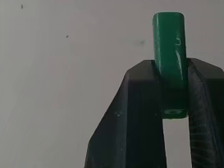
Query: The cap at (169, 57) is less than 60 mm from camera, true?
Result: No.
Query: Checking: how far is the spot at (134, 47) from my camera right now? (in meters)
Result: 0.191
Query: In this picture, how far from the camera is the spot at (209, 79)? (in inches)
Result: 3.0
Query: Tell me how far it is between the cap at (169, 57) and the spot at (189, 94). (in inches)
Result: 0.5
